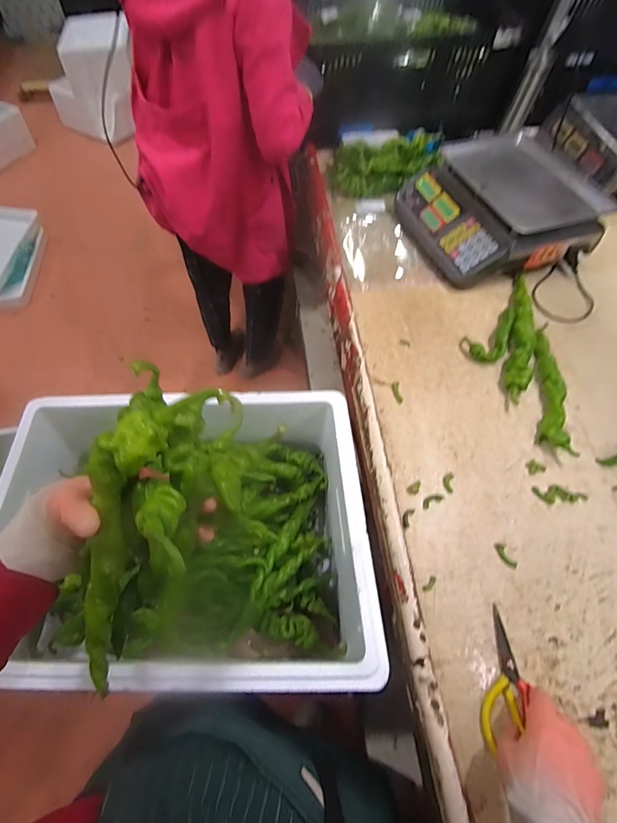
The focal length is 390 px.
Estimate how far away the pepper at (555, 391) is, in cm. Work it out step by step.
Edges: (539, 328), (556, 450)
Actual span ≈ 22.9 cm
Span in the image = √((556 − 539)² + (450 − 328)²) = 123 px
Depth = focal length × actual span ÷ span in the image = 390 × 22.9 ÷ 123 = 72.6 cm
